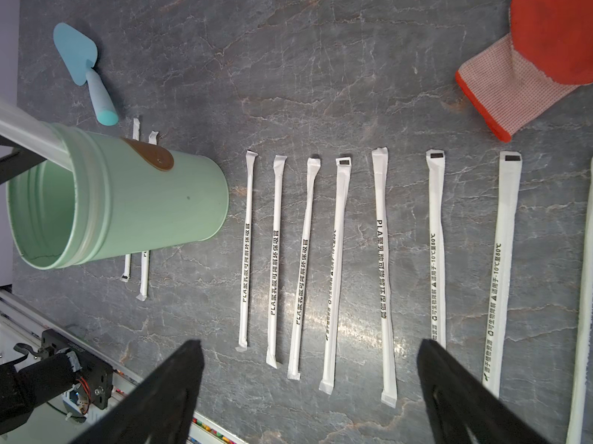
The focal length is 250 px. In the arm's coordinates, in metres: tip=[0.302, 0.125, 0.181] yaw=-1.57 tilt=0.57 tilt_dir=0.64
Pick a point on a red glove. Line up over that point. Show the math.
Red glove: at (573, 38)
Where the gripper would land: (369, 266)
Gap right in the image ≈ 0.146 m
Gap up in the image ≈ 0.169 m
Image right, in the arm's axes = (cos(yaw), sin(yaw)) = (cos(-1.57), sin(-1.57)) = (0.001, -1.000)
Image up, in the arm's axes = (-sin(yaw), cos(yaw)) = (1.000, 0.001)
Move = gap right × image right + gap up × image up = 0.146 × (0.001, -1.000) + 0.169 × (1.000, 0.001) = (0.169, -0.146) m
Target = tip + move = (0.302, 0.125) + (0.169, -0.146) = (0.471, -0.021) m
Distance to move = √(0.169² + (-0.146)²) = 0.223 m
Lined up before the move (within 0.02 m)? 0.223 ≥ 0.02, so no
